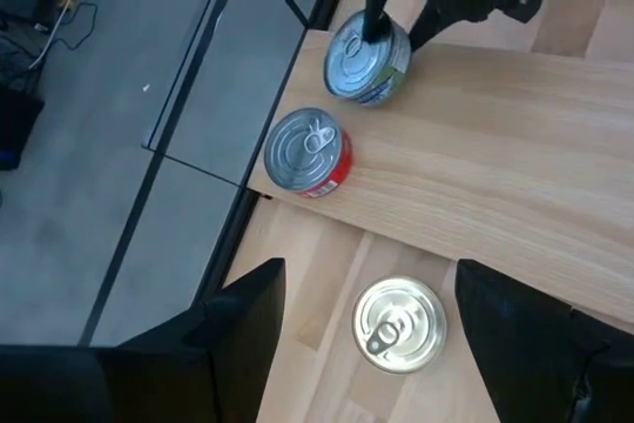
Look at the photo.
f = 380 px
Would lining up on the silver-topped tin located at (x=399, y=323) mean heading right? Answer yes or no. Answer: Yes
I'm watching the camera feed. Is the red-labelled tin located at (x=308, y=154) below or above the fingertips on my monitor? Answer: Above
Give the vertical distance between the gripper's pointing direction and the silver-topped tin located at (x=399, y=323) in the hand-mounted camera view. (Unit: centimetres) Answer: down 14.9
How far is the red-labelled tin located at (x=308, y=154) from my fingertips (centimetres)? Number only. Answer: 27.2
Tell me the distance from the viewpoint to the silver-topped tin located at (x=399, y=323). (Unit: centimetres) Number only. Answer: 33.6
